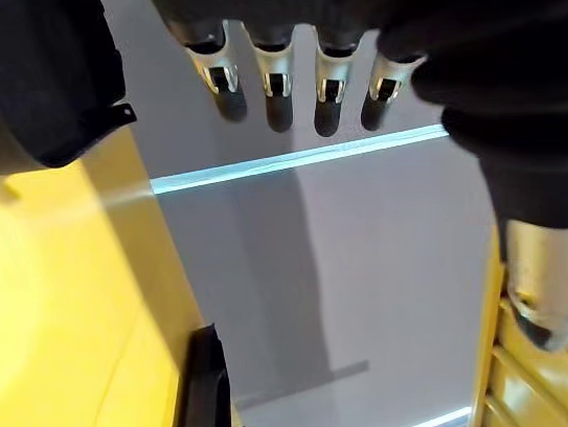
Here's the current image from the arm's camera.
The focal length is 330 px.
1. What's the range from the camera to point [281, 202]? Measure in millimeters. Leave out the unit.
893
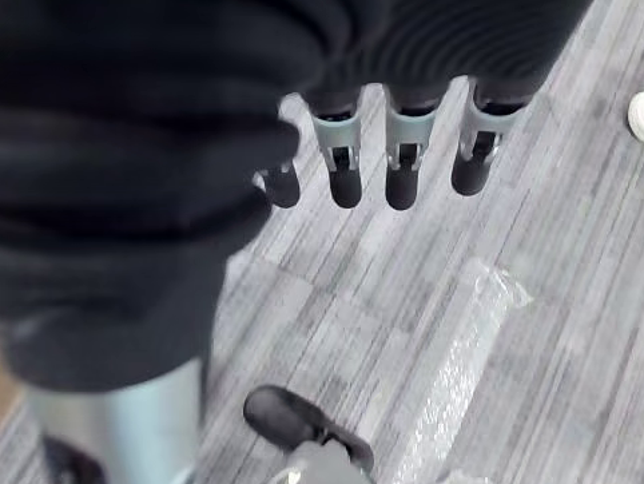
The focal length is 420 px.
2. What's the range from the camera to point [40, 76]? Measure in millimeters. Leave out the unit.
48
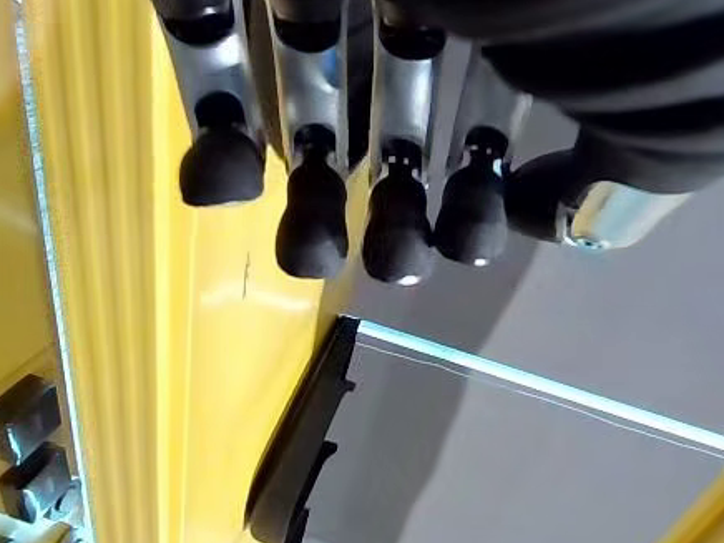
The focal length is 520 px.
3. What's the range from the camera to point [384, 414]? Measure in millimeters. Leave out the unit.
1256
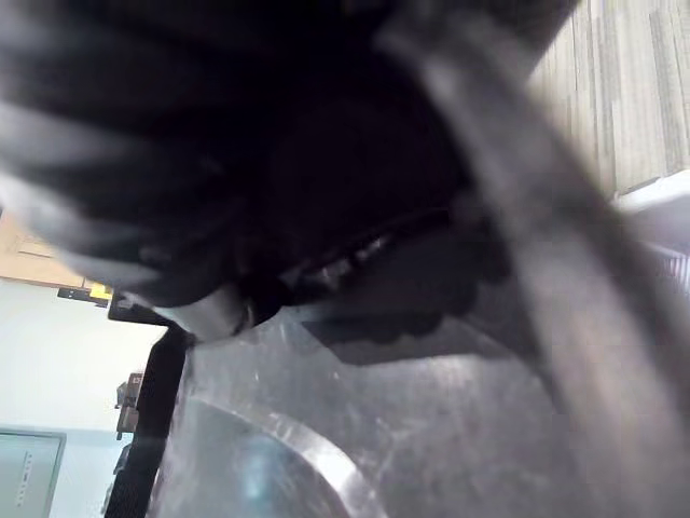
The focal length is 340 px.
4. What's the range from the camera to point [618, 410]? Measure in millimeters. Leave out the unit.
94
